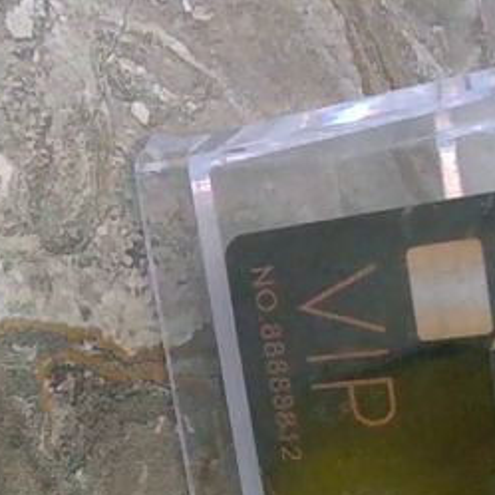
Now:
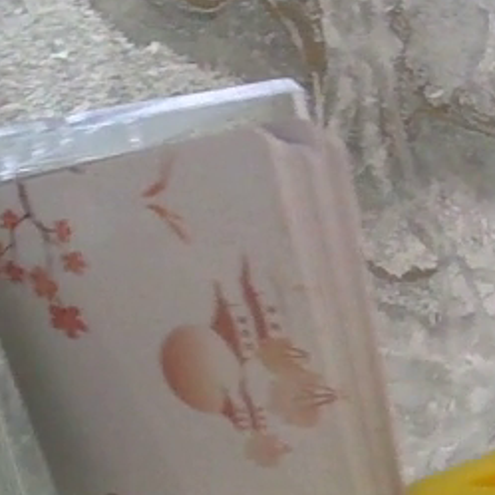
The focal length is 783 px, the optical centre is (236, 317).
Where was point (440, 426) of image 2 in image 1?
out of view
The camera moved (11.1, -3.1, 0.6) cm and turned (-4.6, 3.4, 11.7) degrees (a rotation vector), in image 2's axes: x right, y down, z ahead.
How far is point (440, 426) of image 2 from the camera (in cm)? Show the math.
Match in image 1: out of view, so can't triangulate
Depth by eye ≈ 26.2 cm
